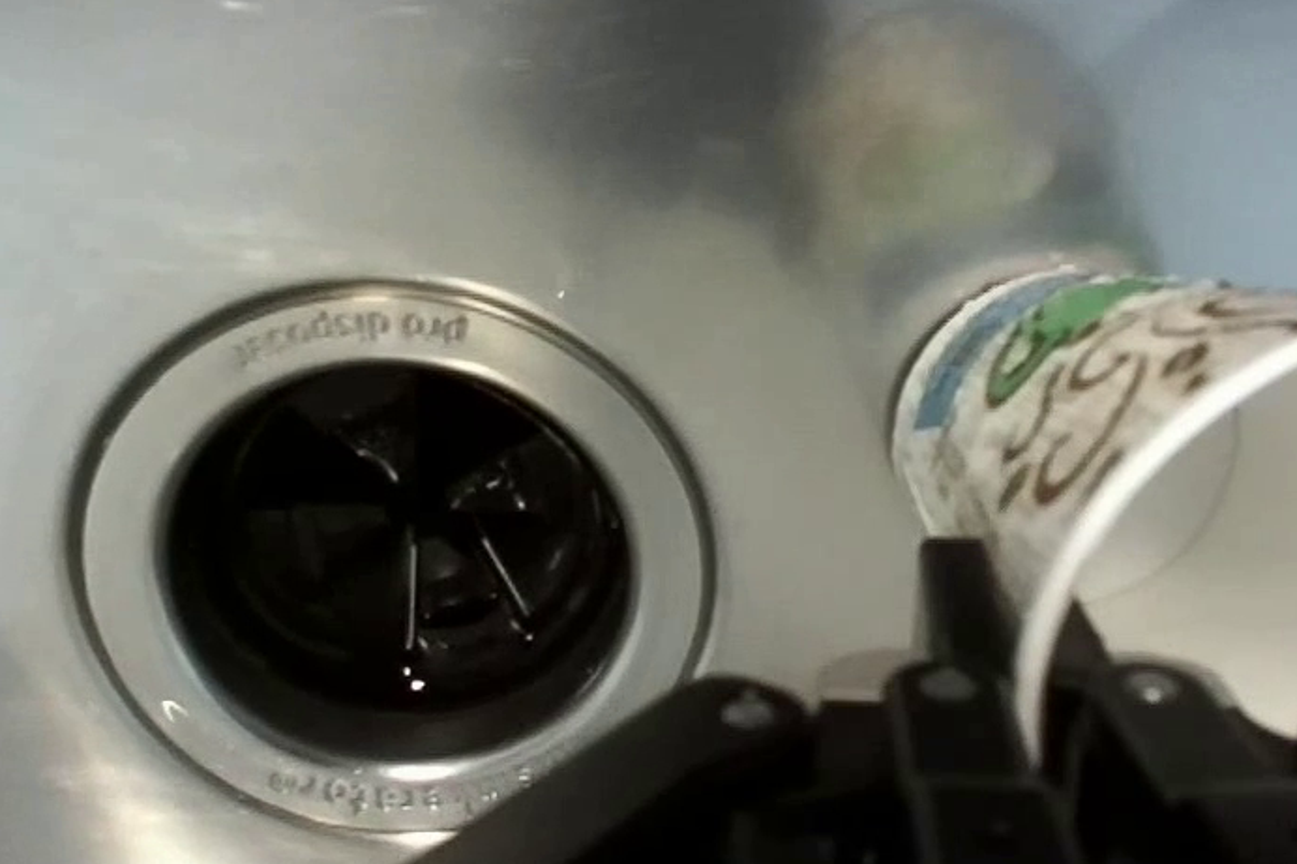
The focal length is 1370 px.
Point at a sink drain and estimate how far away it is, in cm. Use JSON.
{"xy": [392, 527], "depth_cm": 28.7}
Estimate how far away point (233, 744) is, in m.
0.269
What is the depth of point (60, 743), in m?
0.264
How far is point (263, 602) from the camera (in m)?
0.281
